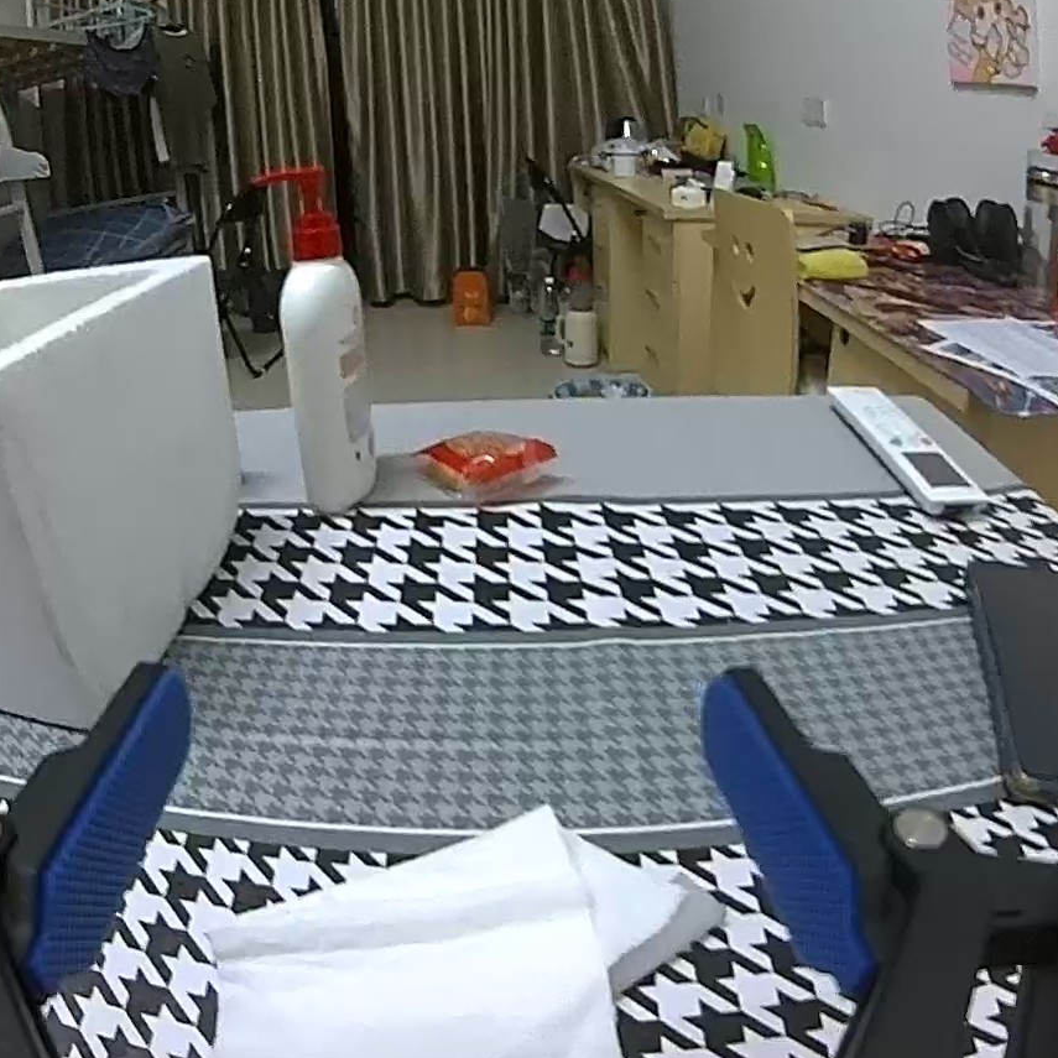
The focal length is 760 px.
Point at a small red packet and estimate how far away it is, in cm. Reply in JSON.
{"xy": [488, 463], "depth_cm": 45.1}
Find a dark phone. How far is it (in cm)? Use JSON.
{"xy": [1057, 679], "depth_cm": 24.3}
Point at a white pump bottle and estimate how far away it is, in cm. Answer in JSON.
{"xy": [327, 382], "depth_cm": 41.6}
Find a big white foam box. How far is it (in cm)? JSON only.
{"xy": [11, 494], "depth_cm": 23.3}
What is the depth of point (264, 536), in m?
0.433
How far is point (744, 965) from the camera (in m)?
0.181
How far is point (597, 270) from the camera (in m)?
2.875
